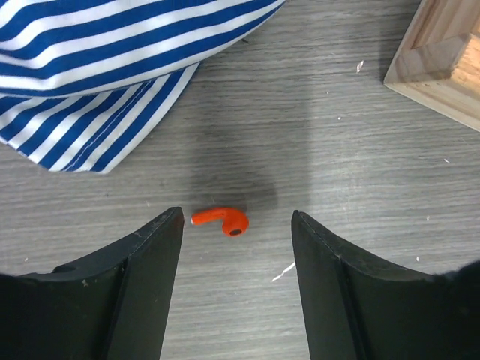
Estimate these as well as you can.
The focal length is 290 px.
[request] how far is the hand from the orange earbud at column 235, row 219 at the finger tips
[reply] About 1.2 cm from the orange earbud at column 235, row 219.
